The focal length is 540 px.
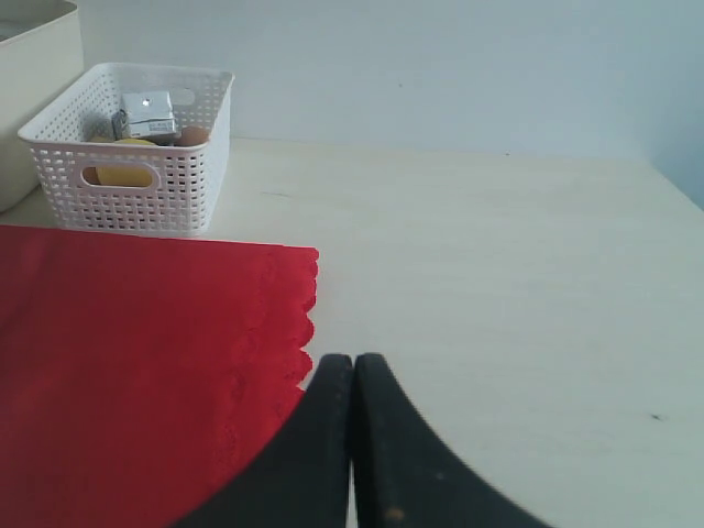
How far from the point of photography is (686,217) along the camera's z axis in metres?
0.59

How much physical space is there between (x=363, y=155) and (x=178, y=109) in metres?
0.22

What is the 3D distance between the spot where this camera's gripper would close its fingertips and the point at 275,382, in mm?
234

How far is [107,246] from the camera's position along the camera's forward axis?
1.432ft

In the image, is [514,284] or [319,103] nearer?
[514,284]

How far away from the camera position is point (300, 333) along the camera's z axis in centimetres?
38.0

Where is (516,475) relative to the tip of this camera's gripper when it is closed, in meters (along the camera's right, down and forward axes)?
(0.093, 0.098, 0.190)

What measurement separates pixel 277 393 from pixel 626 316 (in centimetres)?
28.7

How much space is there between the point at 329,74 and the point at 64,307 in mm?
393

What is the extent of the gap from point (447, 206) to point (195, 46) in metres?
0.34

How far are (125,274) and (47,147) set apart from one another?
11.7 cm

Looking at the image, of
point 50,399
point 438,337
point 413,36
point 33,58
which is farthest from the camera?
point 413,36

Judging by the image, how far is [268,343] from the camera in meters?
0.37

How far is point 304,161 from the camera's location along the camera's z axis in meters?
0.64

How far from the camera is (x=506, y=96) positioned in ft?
2.13

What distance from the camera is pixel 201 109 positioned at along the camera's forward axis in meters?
0.62

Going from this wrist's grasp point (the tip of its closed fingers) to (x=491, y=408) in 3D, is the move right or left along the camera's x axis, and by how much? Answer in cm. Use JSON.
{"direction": "right", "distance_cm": 8.9}

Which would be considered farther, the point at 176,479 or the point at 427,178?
the point at 427,178

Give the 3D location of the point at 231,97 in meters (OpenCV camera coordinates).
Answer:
(-0.141, -0.174, 0.651)

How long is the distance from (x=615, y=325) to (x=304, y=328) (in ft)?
0.80

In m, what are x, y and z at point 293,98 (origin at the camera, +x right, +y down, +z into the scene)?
(-0.068, -0.174, 0.652)

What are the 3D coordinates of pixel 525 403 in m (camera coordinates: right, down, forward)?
(0.114, 0.104, 0.355)

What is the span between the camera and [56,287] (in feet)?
1.31

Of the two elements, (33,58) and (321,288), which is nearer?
(321,288)

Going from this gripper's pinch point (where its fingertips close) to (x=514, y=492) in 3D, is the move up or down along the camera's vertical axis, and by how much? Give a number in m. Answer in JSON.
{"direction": "down", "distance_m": 0.104}

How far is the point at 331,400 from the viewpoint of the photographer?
9.3 centimetres

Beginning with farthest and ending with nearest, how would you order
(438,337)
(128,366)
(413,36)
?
(413,36) > (438,337) > (128,366)
